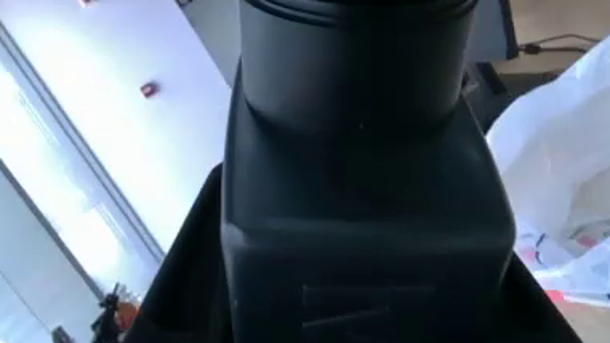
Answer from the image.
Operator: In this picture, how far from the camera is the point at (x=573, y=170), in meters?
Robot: 0.498
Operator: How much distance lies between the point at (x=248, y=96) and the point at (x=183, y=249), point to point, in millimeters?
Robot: 31
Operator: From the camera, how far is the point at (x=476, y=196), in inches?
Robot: 2.7
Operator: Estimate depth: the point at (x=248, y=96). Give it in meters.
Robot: 0.079
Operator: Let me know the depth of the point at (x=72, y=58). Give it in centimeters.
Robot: 370.5
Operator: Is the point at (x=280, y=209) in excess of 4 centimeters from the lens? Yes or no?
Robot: Yes.
